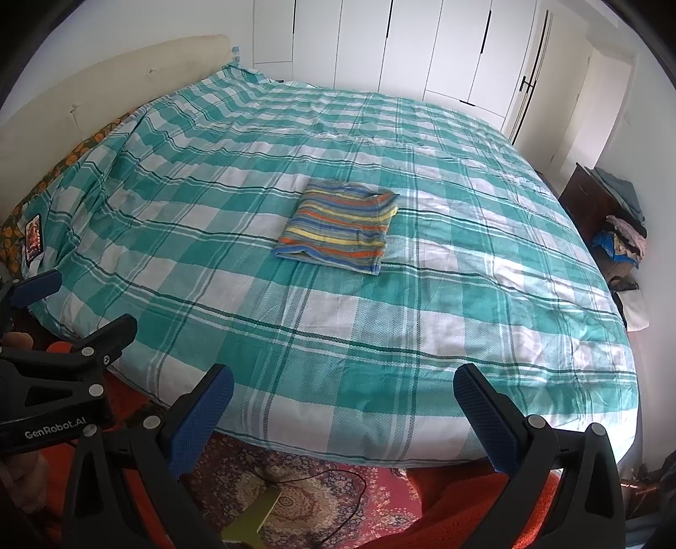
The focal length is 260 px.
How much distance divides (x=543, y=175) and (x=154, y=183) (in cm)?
346.8

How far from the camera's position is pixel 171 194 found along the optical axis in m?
0.544

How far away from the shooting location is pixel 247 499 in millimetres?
526

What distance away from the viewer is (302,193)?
0.571 meters

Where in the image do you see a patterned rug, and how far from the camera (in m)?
(317, 498), 0.555 m

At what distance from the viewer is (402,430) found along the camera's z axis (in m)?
0.274

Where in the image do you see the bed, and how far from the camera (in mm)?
[465,296], 417 mm

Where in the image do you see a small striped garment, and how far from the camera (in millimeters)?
[340,226], 481 millimeters

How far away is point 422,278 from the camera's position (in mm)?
436

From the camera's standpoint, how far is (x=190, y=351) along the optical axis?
1.049 feet

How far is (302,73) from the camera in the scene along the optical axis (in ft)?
5.478

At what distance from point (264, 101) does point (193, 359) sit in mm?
1347

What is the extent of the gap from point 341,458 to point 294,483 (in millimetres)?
456

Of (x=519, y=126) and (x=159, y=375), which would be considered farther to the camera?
(x=519, y=126)

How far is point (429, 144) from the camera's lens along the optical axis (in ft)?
2.651

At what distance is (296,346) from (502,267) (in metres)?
0.429

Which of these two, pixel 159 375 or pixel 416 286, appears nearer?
pixel 159 375

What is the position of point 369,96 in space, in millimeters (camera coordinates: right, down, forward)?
(153, -1098, 1173)

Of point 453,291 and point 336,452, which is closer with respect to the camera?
point 336,452

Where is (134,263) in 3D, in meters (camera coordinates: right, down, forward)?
(-0.429, -0.056, 0.410)
